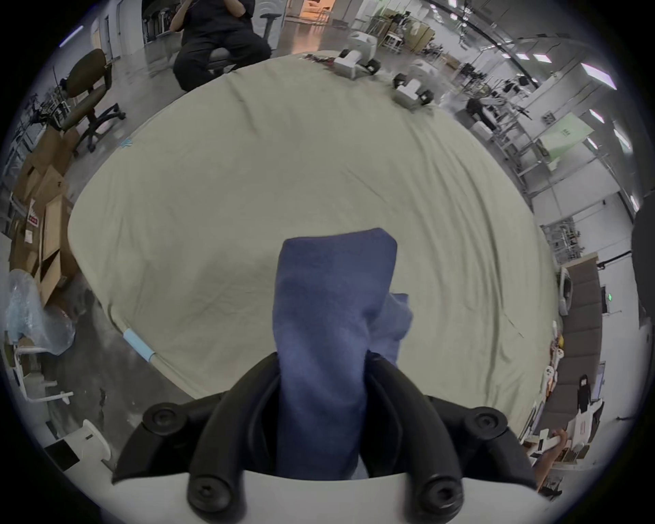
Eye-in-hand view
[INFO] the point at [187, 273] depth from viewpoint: 0.207 m
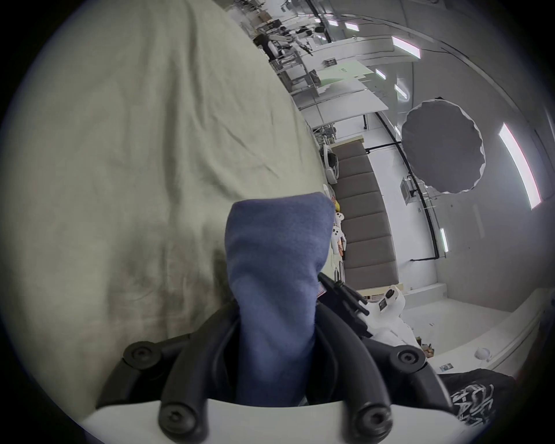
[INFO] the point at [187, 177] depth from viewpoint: 0.142 m
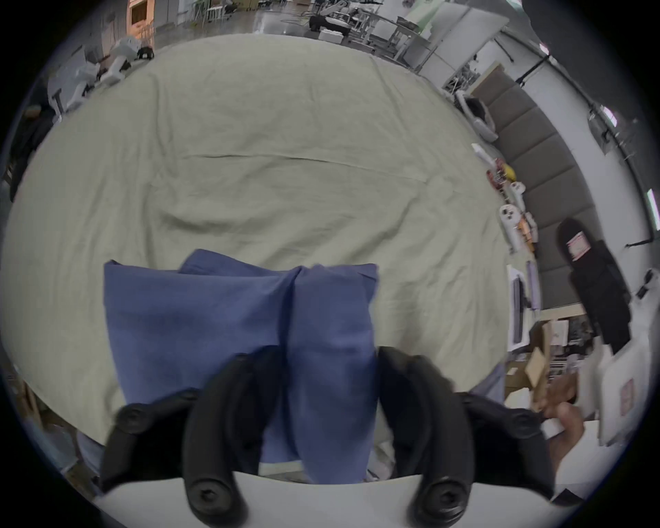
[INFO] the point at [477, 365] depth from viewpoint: 0.249 m
